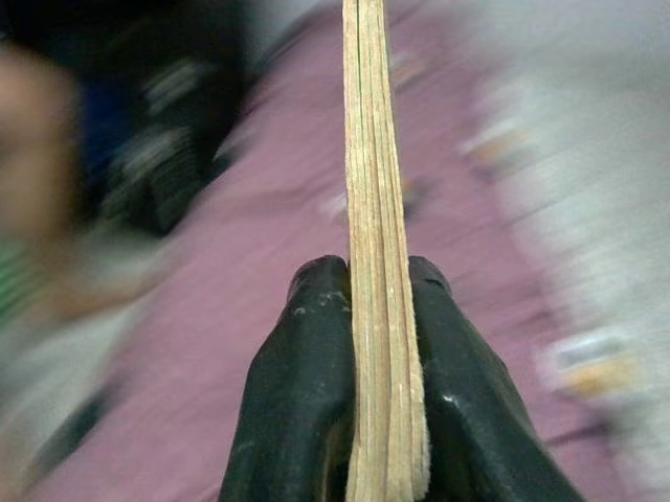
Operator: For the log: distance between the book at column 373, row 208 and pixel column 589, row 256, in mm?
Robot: 462
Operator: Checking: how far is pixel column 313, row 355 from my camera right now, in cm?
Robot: 6.2
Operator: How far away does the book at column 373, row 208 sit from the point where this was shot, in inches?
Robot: 3.3
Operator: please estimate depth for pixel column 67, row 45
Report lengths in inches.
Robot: 33.6
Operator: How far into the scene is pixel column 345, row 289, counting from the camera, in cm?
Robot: 7.9
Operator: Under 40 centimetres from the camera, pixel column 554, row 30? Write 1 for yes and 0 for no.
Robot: 0
